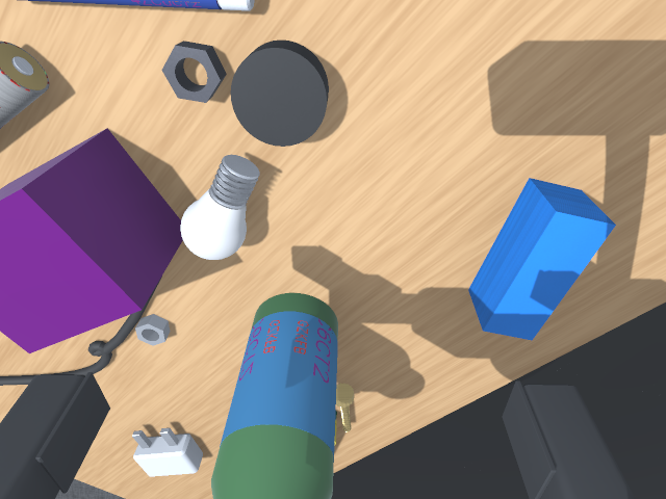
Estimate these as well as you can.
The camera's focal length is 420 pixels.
### is pixel (606, 401) behind the bulb located at (221, 211) depth-wise
Options: Yes | No
Yes

### Let me know the depth of the bottle located at (283, 405).
Options: 3.8 in | 6.9 in
6.9 in

### pixel (184, 404) further than 28 in from cam
Options: Yes | No
No

### Is the nut located at (181, 78) more than 4 in from where the picture was taken?
Options: No | Yes
Yes

